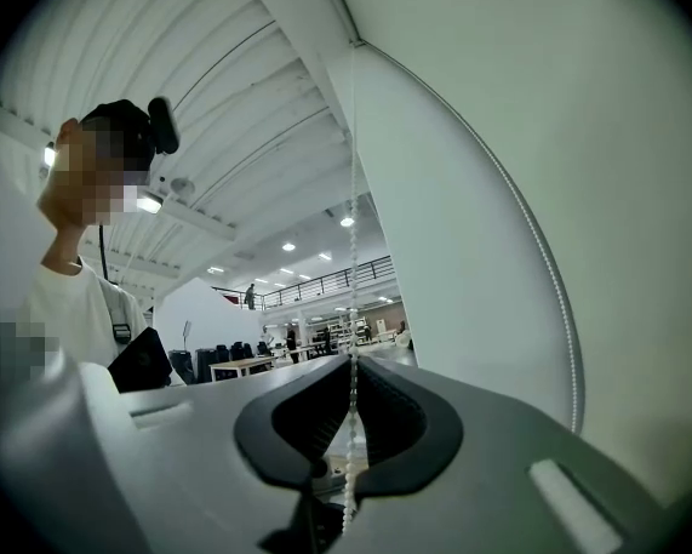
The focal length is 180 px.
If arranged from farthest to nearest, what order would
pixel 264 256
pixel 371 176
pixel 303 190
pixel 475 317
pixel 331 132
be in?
1. pixel 264 256
2. pixel 303 190
3. pixel 331 132
4. pixel 371 176
5. pixel 475 317

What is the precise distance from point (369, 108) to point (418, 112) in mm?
121

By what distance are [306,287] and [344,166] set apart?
128.68 inches

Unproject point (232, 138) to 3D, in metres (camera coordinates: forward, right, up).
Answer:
(1.085, -0.897, 1.046)

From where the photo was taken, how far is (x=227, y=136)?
1.052m

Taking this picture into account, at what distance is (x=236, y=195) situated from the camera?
65.20 inches

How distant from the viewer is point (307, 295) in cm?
443.2

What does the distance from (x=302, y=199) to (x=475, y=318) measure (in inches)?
74.56

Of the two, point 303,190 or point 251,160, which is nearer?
point 251,160

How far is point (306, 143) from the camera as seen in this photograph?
1285 mm

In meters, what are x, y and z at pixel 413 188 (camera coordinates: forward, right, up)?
(0.252, 0.103, 0.136)

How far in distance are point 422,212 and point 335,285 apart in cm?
405.8

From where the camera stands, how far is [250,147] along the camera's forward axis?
1202 millimetres

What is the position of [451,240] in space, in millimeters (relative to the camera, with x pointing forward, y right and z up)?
(220, 141, 48)

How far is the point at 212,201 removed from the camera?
163.8 cm

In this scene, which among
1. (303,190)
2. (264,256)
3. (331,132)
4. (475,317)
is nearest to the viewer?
(475,317)

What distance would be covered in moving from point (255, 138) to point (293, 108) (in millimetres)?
389

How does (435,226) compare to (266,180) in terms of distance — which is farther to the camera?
(266,180)

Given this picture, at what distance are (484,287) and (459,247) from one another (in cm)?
6.1

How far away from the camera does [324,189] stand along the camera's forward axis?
169.4 cm

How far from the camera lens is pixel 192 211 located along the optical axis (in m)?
1.615

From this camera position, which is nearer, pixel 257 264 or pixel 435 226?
pixel 435 226

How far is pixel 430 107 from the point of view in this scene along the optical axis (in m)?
0.257
